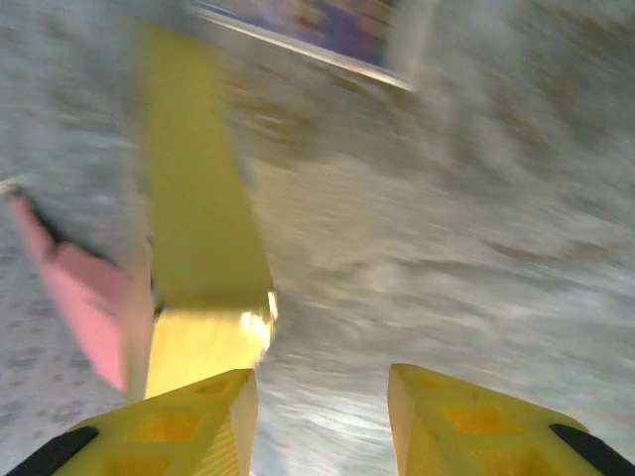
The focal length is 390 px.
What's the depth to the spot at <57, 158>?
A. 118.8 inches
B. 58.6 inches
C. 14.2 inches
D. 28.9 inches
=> C.
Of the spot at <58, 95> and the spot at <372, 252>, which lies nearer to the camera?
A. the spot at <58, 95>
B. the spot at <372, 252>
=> B.
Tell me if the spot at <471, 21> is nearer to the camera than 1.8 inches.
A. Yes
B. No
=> B.
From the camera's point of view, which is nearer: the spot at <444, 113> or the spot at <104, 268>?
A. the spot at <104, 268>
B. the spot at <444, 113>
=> B.
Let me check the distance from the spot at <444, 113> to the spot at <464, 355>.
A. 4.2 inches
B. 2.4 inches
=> A.
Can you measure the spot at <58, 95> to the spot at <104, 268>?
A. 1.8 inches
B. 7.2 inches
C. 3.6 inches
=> B.
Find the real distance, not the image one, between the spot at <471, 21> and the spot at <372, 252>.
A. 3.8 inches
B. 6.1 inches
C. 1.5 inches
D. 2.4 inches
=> A.
